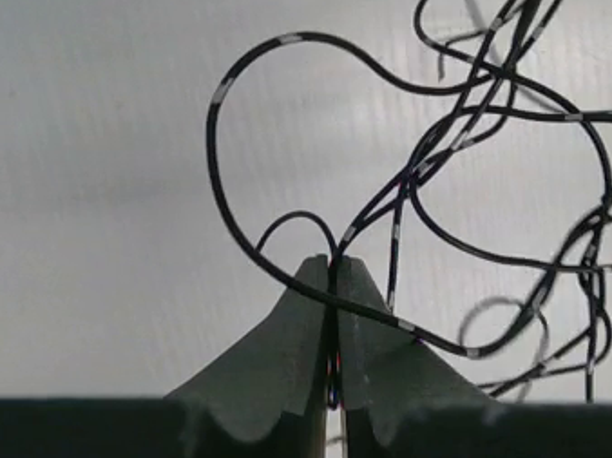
Input: camera to point [131, 341] distance pls
Output: ~0.250 m
Input: In the actual world, point [558, 241] is how far from point [489, 0]?
Output: ~0.087 m
Input: Tell me how far into the scene point [19, 165] sits, measured from the camera.
Output: ~0.235 m
Input: distance camera point [558, 241]
Output: ~0.247 m
Input: How far is point [489, 0] from me, looking through this camera?
Output: ~0.227 m
Input: depth of point [529, 232]
Output: ~0.246 m
Input: depth from camera for point [603, 160]
Output: ~0.241 m
